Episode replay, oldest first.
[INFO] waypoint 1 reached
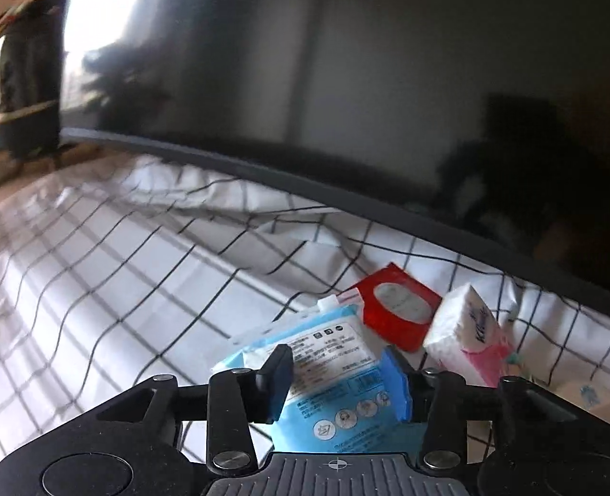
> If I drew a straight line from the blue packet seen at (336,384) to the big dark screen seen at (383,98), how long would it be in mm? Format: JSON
{"estimate_mm": 190}
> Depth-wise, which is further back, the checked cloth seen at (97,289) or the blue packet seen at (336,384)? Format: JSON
{"estimate": "checked cloth"}
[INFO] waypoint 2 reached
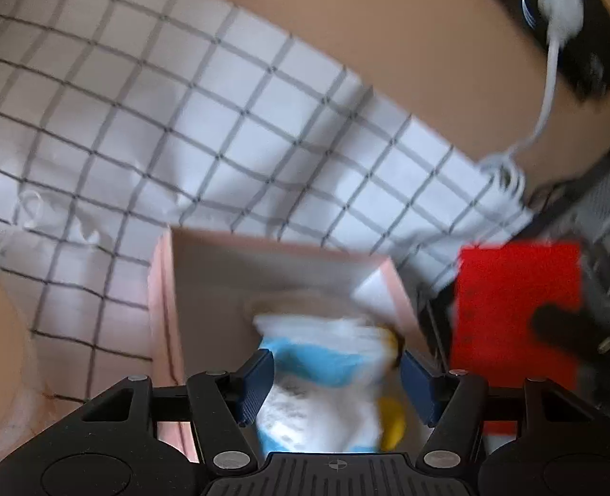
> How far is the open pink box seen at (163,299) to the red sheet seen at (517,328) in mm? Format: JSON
{"estimate_mm": 205}
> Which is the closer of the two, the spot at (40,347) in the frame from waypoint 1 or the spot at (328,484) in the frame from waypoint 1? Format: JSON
{"estimate": "spot at (328,484) in the frame from waypoint 1"}
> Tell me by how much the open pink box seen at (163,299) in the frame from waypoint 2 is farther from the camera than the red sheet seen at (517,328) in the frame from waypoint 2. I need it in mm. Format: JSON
{"estimate_mm": 61}
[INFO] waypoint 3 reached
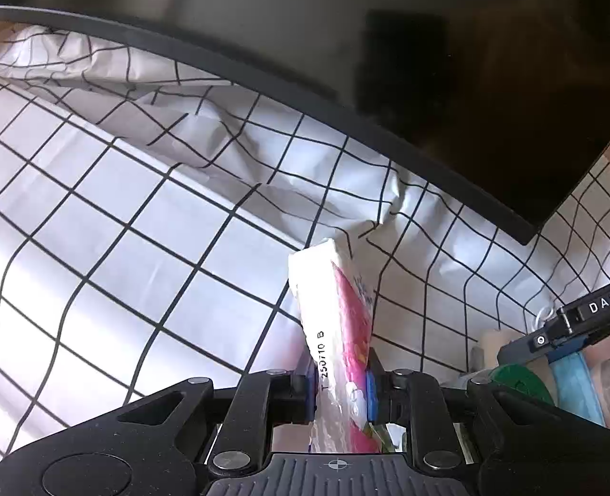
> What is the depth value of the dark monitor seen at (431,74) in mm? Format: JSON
{"estimate_mm": 207}
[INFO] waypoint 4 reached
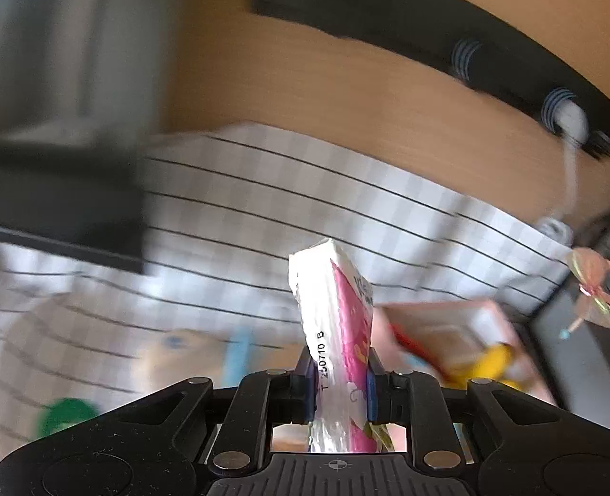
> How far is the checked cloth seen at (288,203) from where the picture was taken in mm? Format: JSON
{"estimate_mm": 426}
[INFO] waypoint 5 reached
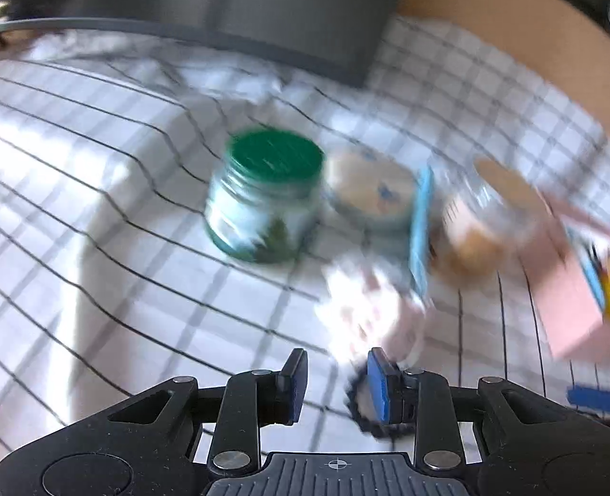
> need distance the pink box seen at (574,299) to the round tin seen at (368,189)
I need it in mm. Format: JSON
{"estimate_mm": 225}
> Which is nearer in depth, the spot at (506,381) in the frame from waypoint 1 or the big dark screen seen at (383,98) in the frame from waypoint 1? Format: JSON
{"estimate": "spot at (506,381) in the frame from waypoint 1"}
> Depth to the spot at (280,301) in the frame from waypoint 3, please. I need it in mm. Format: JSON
{"estimate_mm": 195}
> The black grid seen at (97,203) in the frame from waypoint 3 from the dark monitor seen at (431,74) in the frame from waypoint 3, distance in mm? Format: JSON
{"estimate_mm": 224}
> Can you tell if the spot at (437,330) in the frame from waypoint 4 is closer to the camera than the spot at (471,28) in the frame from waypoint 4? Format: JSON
{"estimate": false}
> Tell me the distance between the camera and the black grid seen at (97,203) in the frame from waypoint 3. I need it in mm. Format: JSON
{"estimate_mm": 184}
